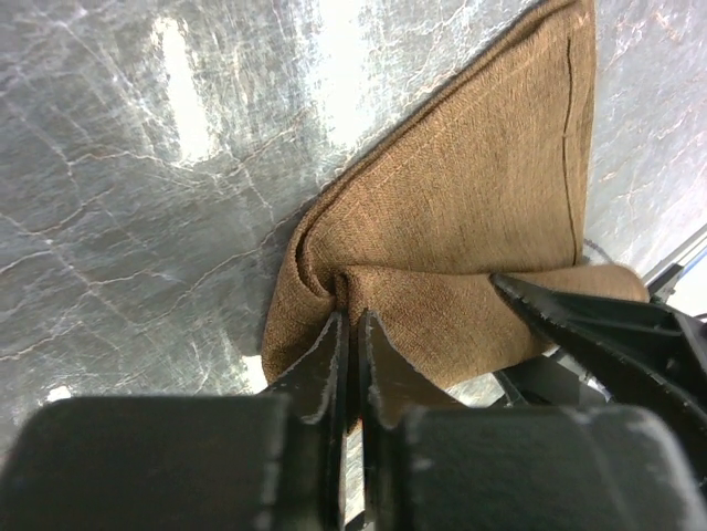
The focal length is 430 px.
Please report the distance between the lens and the surface at [136, 508]. Answer in a sentence.
The distance from the camera to the surface at [136, 508] comes out to 1.1 in.
Please report the distance between the lens and the surface at [686, 110]. Answer in a sentence.
The distance from the camera to the surface at [686, 110] comes out to 11.9 in.
Please report the distance between the lens and the surface at [200, 176]. Answer in a sentence.
The distance from the camera to the surface at [200, 176] comes out to 4.2 in.
Please report the distance between the lens and the surface at [207, 59]. Answer in a sentence.
The distance from the camera to the surface at [207, 59] comes out to 3.7 in.
Please report the distance between the lens and the surface at [636, 169]. Answer in a sentence.
The distance from the camera to the surface at [636, 169] comes out to 11.6 in.
Please report the distance between the lens and the surface at [651, 268]. Answer in a sentence.
The distance from the camera to the surface at [651, 268] comes out to 18.2 in.
quick q: the surface at [301, 102] under 10 in from the cam? (Y/N)
Y.
